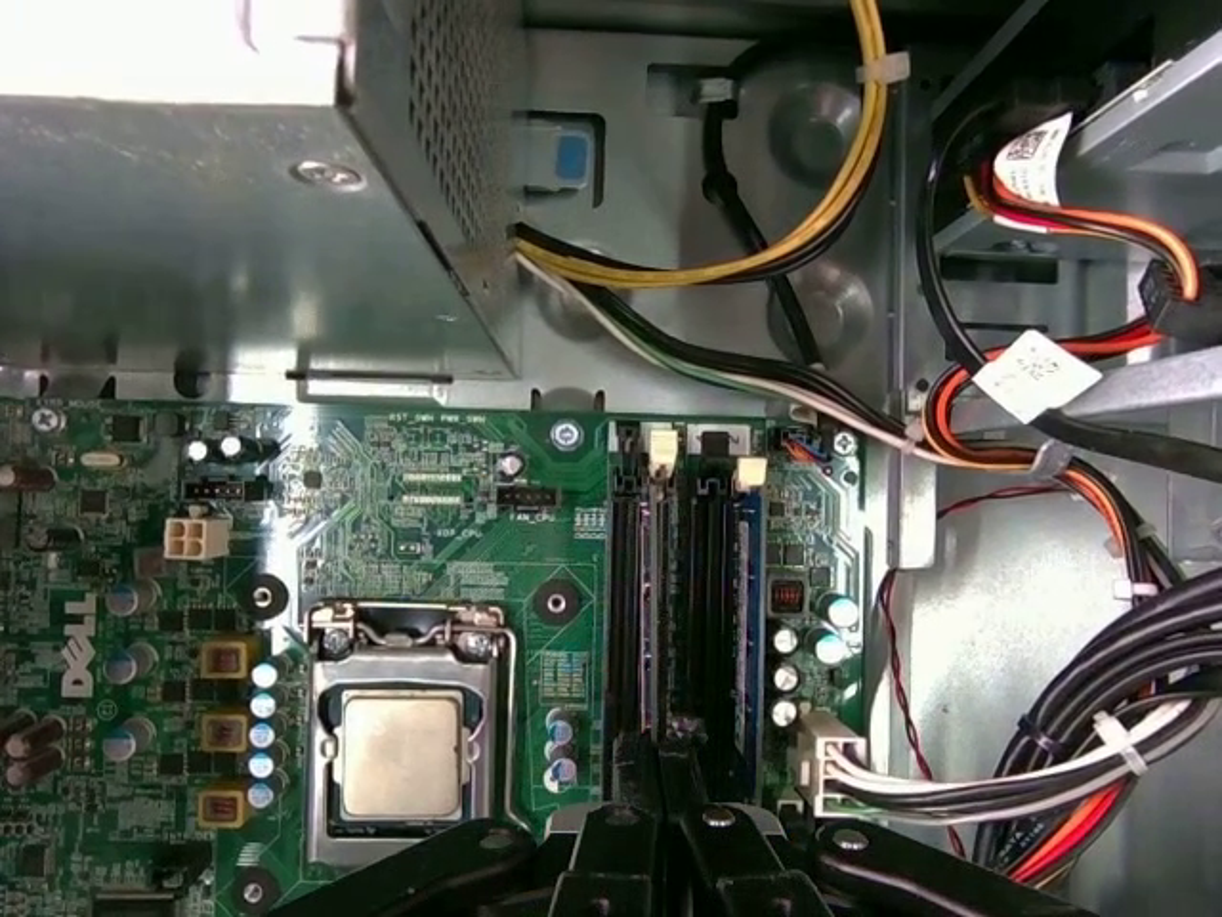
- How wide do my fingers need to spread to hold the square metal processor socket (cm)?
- 3.1 cm wide.
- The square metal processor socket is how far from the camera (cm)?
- Roughly 18.7 cm.
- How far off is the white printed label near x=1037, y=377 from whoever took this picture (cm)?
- 12.6 cm.
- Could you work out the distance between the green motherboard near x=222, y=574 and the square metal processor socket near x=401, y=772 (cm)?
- It's about 6.8 cm.
